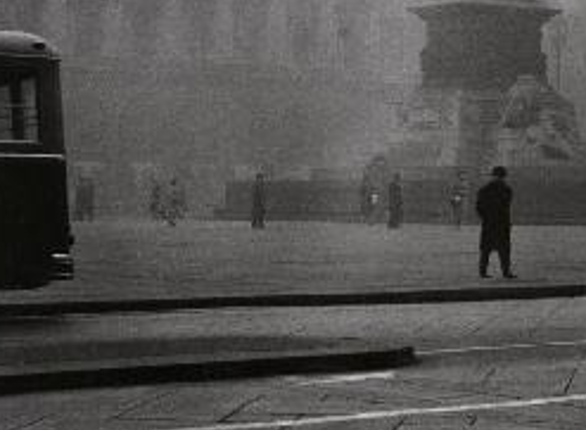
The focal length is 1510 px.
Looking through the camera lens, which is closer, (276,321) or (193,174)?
(276,321)

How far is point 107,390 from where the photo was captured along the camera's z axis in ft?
28.0

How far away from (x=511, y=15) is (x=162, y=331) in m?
28.4

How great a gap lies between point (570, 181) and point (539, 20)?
460 cm

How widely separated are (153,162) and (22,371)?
66471 mm

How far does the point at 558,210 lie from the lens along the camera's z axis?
123ft

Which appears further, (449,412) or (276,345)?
(276,345)

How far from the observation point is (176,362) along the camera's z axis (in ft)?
29.2

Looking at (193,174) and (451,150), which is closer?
(451,150)

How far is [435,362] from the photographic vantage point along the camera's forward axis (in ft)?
32.0

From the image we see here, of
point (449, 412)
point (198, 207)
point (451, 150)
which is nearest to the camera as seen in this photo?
point (449, 412)

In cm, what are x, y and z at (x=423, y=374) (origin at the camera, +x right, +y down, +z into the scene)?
(79, 96, 907)

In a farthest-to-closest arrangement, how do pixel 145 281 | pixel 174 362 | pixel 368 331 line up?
pixel 145 281, pixel 368 331, pixel 174 362

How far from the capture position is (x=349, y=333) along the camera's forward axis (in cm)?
1176

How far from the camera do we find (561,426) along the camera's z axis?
687 cm

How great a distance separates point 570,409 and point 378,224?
1220 inches

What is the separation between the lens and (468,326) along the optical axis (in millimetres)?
12409

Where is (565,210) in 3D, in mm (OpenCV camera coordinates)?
(6869, -111, 37599)

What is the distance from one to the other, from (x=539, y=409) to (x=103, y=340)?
3883 mm

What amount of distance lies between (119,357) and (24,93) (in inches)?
188

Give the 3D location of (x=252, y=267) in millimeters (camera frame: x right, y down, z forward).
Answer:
(-526, 687, 20055)

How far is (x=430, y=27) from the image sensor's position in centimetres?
3939

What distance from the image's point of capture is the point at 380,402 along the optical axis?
7.77 m
